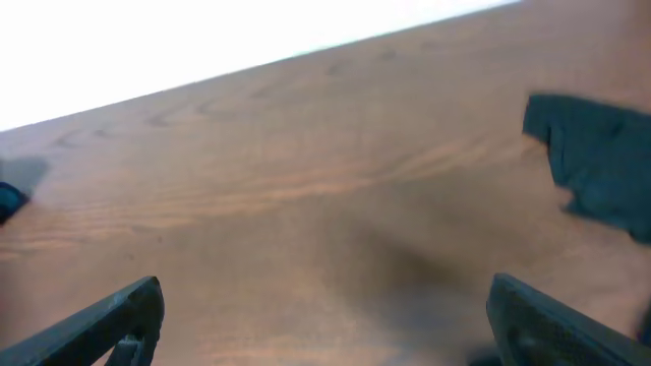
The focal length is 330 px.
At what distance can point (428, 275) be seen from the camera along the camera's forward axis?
0.306 metres

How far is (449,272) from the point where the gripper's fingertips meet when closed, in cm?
24.4

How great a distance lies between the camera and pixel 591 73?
417mm

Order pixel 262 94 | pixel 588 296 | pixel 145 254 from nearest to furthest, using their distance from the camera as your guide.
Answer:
pixel 588 296
pixel 145 254
pixel 262 94

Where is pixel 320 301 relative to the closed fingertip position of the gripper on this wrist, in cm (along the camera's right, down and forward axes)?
(-0.1, 7.9, 21.9)

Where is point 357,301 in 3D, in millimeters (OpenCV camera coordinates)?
(32, 111, 306)

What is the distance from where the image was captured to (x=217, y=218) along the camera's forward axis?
1.336ft

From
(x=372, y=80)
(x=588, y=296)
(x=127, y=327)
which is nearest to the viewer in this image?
(x=127, y=327)

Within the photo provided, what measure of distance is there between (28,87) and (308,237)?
2.234ft

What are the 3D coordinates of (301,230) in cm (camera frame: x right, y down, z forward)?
(-2.3, 5.4, 36.8)

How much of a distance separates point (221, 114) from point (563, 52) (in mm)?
515

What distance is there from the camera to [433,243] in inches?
12.77

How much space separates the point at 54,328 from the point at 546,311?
102mm

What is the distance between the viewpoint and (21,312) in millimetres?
383

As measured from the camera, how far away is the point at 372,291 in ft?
1.011

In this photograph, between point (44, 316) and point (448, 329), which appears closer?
point (448, 329)

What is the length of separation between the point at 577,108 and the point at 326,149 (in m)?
0.296

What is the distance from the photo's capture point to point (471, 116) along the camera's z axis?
0.418 m

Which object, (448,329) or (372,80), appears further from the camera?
(372,80)

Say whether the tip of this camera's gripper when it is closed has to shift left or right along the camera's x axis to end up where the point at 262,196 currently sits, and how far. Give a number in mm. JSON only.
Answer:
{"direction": "left", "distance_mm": 74}

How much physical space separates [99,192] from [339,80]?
40.5 centimetres

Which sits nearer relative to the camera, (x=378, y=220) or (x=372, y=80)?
(x=378, y=220)

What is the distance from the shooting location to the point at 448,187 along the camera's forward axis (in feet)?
1.183

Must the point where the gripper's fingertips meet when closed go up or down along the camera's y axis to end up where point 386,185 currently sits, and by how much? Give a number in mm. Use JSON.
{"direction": "up", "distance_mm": 30}

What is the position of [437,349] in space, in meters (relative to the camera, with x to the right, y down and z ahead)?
(0.094, 0.136, 0.266)

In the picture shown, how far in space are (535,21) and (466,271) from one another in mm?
443

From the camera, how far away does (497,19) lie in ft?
1.770
